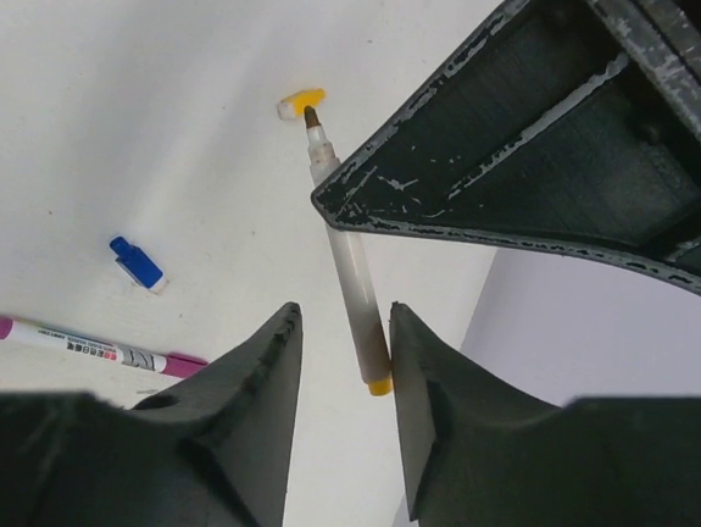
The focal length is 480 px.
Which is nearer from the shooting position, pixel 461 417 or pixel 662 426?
pixel 662 426

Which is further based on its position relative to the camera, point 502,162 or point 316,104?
point 316,104

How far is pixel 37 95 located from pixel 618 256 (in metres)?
0.249

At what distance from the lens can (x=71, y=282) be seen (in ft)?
0.820

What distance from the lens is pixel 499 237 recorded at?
114 mm

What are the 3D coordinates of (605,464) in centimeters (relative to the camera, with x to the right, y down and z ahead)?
(1.8, 1.4, 3.3)

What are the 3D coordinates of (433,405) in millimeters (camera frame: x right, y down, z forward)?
(13, 23, 77)

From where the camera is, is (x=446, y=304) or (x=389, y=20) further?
(x=446, y=304)

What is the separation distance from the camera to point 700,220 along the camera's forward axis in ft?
0.318

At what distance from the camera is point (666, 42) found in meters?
0.082

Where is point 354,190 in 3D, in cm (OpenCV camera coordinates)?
(0.1, -1.9, 12.2)

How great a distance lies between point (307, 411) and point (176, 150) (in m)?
0.264

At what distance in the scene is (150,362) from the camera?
0.294m

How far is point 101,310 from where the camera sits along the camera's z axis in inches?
10.47

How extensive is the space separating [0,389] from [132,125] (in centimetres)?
15.1

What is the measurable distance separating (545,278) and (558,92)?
65.2cm

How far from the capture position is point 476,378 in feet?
0.285

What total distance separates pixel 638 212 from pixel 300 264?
302mm

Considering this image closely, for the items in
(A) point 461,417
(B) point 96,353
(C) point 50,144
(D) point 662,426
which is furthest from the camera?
(B) point 96,353

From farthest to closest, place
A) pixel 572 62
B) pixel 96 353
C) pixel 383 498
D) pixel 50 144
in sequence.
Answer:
1. pixel 383 498
2. pixel 96 353
3. pixel 50 144
4. pixel 572 62

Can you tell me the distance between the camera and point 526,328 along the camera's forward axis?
27.03 inches

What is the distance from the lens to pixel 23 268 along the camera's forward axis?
0.759ft

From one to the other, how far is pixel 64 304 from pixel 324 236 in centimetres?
20.6
